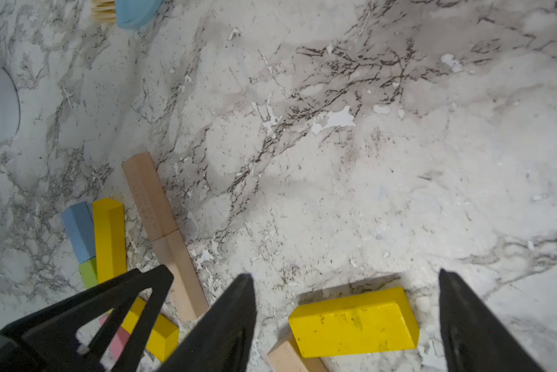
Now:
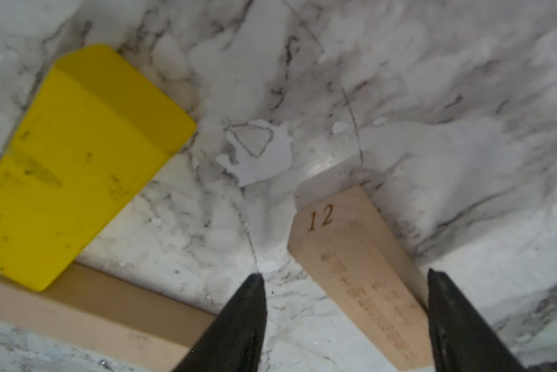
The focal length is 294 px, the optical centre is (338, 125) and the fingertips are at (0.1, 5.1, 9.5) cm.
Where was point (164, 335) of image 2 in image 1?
out of view
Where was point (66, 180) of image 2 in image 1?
[365, 330]
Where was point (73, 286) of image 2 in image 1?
[314, 366]
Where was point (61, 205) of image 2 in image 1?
[353, 336]
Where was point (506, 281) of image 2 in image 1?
out of view
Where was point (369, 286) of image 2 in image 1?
out of view
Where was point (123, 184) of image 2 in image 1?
[387, 345]
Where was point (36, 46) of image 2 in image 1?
[373, 271]
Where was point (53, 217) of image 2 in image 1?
[345, 337]
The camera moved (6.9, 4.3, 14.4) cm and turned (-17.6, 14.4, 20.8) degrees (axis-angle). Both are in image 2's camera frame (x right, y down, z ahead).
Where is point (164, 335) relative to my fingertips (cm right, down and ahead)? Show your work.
Match in image 1: out of view, so can't triangulate
Depth ≈ 11.7 cm
Right of the camera ≈ -7.0 cm
Down from the camera ≈ 7.8 cm
Offset = (right, down, depth) - fingertips = (-7.0, 7.8, 11.7) - (0.1, 5.1, 9.5) = (-7.1, 2.7, 2.2) cm
If I closed now, would that point be between the fingertips? no
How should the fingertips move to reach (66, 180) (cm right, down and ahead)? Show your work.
Match in image 1: (365, 330)
Lens distortion: small
With the camera's turn undone = (365, 330) rotated by (17.6, -14.4, -20.8) degrees = (339, 209)
Parallax in x = 339 - 66 = 273 px
Pixels from centre = 339 - 338 = 1 px
Depth = (focal length · move right - pixels from centre · move ahead) / parallax = (294 · 6.9 - 1 · 14.4) / 273 = (2028.6 - 14.4) / 273 = 2014.2 / 273 = 7.4 cm
Right of the camera = (x - centre x) · depth / focal length = (66 - 338) · 7.4 / 294 = -6.8 cm
Down from the camera = (y - centre y) · depth / focal length = (180 - 125) · 7.4 / 294 = 1.4 cm
Offset = (right, down, depth) - fingertips = (-6.8, 1.4, 7.4) - (0.1, 5.1, 9.5) = (-6.9, -3.7, -2.1) cm
If I closed now, would that point be between the fingertips? no
